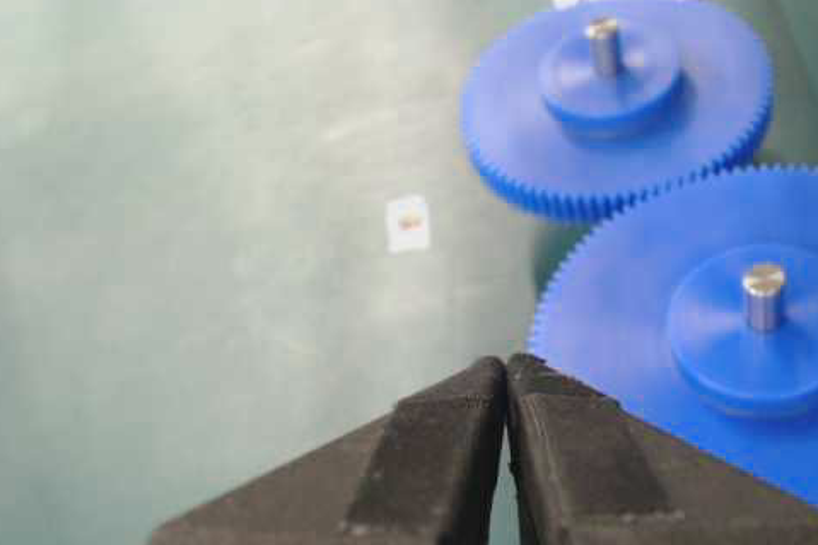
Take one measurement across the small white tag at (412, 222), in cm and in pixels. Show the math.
Actual size: about 1.8 cm
Endpoints: (386, 225), (429, 221)
Apparent size = sqrt((429 - 386)^2 + (225 - 221)^2) = 43 px
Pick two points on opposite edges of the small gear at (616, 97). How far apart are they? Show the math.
Actual size: about 11.6 cm
Endpoints: (469, 155), (761, 42)
Apparent size = sqrt((761 - 469)^2 + (155 - 42)^2) = 313 px
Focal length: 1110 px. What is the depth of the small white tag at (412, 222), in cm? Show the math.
Distance from the camera = focal length * actual size / apparent size = 1110 * 1.8 / 43 = 46.5 cm
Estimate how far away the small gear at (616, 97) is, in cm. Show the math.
Distance from the camera = focal length * actual size / apparent size = 1110 * 11.6 / 313 = 41.1 cm
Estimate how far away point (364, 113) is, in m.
0.501
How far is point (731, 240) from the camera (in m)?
0.354
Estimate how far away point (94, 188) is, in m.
0.503
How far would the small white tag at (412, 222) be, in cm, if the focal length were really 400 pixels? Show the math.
Distance from the camera = focal length * actual size / apparent size = 400 * 1.8 / 43 = 16.7 cm
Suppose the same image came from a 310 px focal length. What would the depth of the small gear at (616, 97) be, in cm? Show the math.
Distance from the camera = focal length * actual size / apparent size = 310 * 11.6 / 313 = 11.5 cm
